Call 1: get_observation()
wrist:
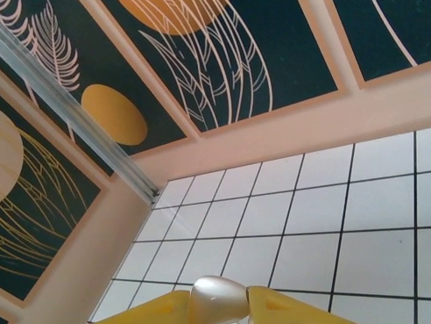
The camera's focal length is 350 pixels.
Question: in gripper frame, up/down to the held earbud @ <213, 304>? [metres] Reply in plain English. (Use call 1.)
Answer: Looks like 0.003m up.

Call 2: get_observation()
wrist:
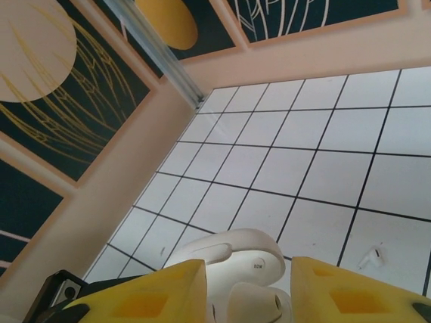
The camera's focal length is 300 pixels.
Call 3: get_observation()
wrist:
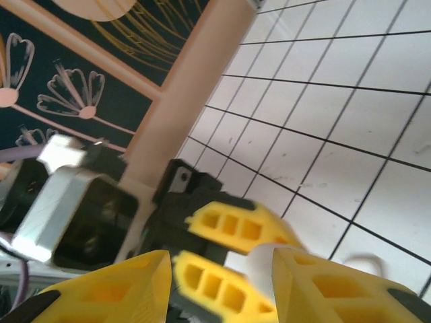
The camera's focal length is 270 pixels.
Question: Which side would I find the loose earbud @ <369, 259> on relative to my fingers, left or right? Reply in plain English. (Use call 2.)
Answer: I'd say right.

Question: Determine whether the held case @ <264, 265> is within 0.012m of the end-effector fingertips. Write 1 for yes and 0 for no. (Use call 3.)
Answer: 0

